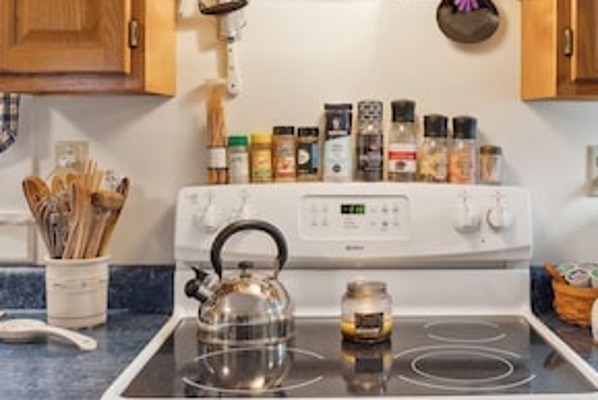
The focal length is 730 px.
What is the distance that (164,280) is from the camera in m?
1.78

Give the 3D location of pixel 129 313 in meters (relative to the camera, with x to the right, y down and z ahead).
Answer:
(-0.39, 0.26, 1.77)

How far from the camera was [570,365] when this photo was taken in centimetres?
130

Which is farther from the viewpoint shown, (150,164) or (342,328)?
(150,164)

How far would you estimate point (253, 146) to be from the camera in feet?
5.55

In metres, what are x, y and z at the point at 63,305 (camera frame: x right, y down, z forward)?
(-0.49, 0.22, 1.62)

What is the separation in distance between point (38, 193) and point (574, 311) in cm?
119

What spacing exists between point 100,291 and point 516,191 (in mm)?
940

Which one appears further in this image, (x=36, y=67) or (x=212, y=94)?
(x=212, y=94)

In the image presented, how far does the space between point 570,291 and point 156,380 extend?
0.89 meters

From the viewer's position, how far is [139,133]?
1.81 metres

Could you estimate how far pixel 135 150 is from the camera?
1813 mm

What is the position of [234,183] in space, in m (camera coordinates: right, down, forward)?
(-0.14, -0.04, 1.69)

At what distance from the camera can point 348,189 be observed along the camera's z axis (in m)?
1.63

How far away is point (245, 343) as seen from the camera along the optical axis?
54.5 inches

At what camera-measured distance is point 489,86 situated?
69.0 inches

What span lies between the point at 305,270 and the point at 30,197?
0.61 meters

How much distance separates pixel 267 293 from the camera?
1.37 meters

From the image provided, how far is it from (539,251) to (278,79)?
78 centimetres

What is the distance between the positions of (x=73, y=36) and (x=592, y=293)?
1210mm

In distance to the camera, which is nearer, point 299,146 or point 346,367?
point 346,367
